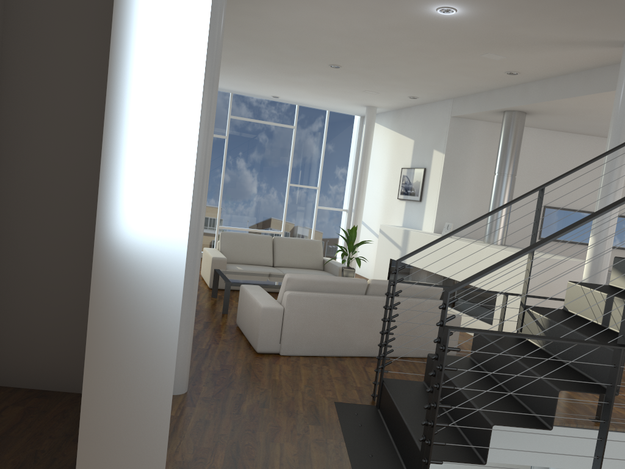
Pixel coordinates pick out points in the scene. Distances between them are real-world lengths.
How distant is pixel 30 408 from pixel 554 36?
3889 millimetres

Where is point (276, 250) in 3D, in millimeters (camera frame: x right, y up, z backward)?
(-433, -24, -6450)

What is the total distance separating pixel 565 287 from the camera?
4.59 m

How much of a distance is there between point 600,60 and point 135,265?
4.38 m

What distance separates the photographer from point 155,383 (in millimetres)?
852

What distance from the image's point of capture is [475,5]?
3.33 meters

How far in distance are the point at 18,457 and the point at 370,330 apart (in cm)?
243

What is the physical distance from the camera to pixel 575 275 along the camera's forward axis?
4.61 m

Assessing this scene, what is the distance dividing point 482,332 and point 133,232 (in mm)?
1550

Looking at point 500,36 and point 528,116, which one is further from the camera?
point 528,116

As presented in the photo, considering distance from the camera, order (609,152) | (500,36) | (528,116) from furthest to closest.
(528,116) → (500,36) → (609,152)

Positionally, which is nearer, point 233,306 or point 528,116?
point 233,306

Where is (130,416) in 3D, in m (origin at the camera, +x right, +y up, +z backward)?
(-0.28, -0.26, -0.85)

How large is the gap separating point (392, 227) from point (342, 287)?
116 inches

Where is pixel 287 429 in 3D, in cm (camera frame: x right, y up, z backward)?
(-12, -87, -262)

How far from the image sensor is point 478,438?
2.24 m

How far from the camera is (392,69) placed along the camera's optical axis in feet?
17.1

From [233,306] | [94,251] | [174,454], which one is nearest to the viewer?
[94,251]

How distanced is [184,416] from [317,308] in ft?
4.57

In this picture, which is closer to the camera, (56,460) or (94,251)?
(94,251)

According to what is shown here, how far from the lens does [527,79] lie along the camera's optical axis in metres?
4.96

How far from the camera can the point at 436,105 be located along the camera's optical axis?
654cm

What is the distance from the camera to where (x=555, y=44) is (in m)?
3.89
